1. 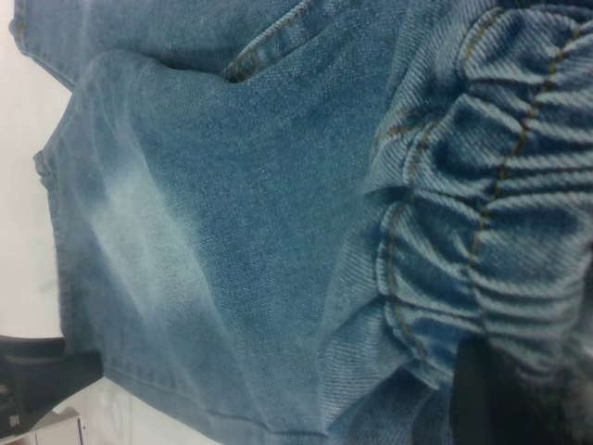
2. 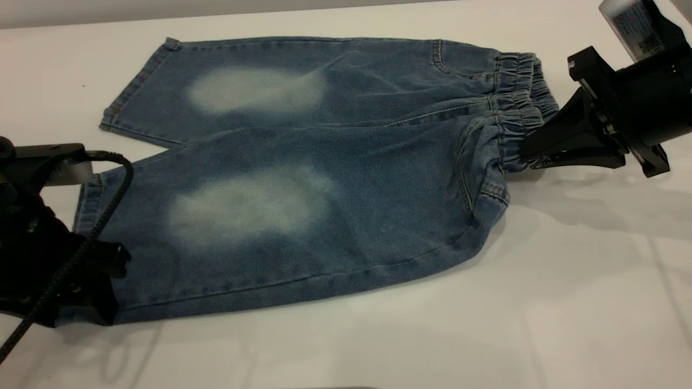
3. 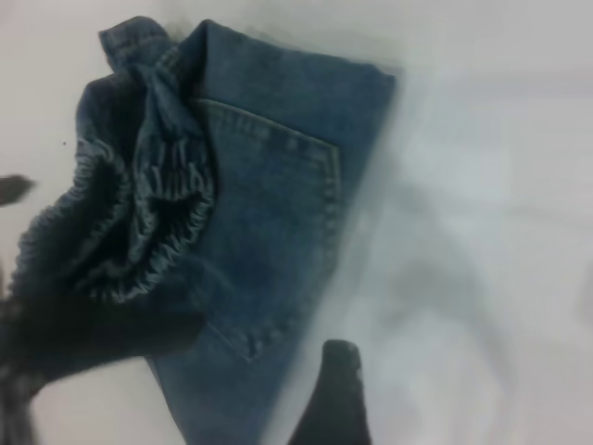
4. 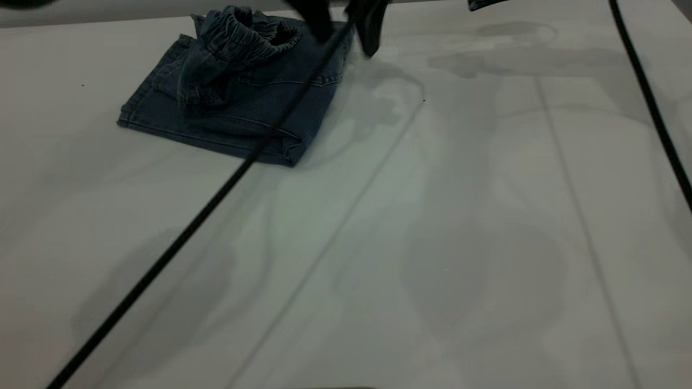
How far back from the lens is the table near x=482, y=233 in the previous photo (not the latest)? 234 mm
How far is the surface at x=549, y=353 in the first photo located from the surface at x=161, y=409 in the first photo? 301 mm
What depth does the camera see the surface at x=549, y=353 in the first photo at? 115 mm
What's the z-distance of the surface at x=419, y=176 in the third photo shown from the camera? 255 mm
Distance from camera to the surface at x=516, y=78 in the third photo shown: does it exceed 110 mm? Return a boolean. true
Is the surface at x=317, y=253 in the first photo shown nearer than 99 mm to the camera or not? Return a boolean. false
